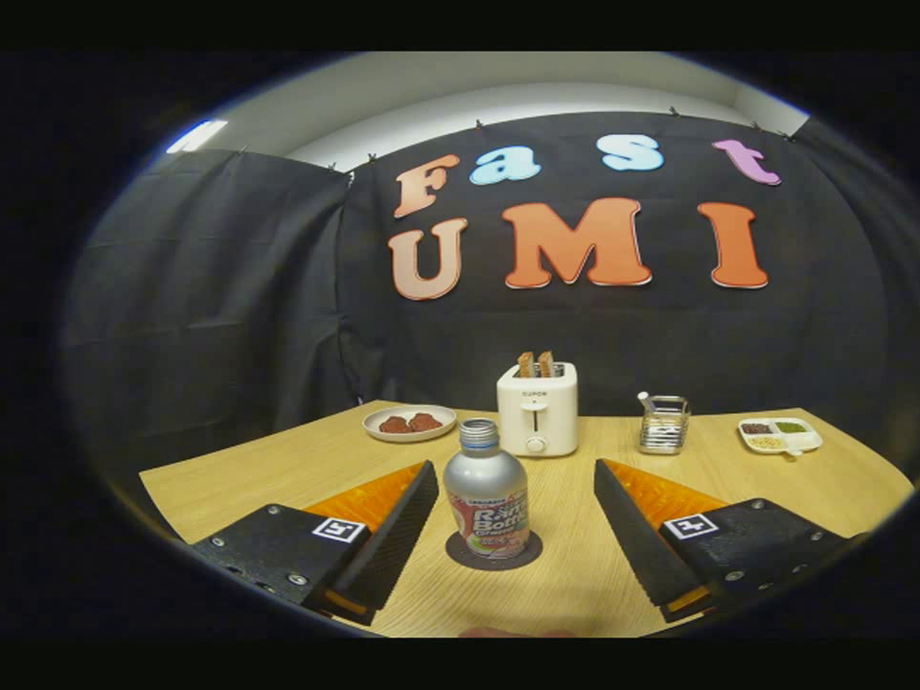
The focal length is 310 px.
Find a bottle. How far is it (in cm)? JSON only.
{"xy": [486, 475], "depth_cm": 21.8}
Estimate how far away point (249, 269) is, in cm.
65.2
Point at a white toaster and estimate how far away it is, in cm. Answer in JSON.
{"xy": [538, 401], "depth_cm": 50.6}
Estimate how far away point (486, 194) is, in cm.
77.9
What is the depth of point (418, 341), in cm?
97.8
